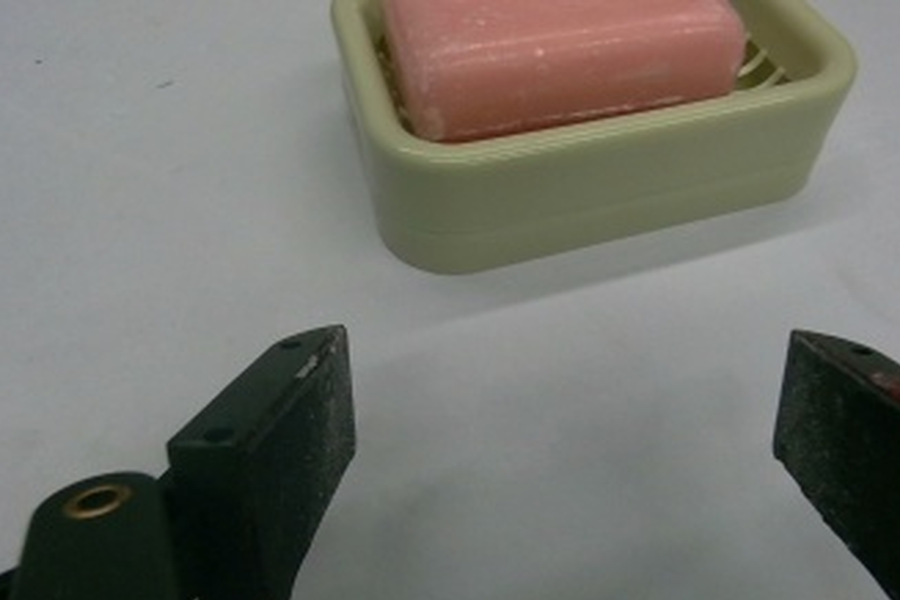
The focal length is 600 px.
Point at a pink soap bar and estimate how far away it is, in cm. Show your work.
Pixel: (507, 64)
Opposite edges: (397, 71), (736, 71)
Apparent size = 736 - 397 = 339 px
Actual size: about 7.6 cm
Depth = focal length * actual size / apparent size = 600 * 7.6 / 339 = 13.5 cm
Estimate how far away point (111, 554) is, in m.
0.05
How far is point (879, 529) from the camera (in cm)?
7.4
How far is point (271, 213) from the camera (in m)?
0.16
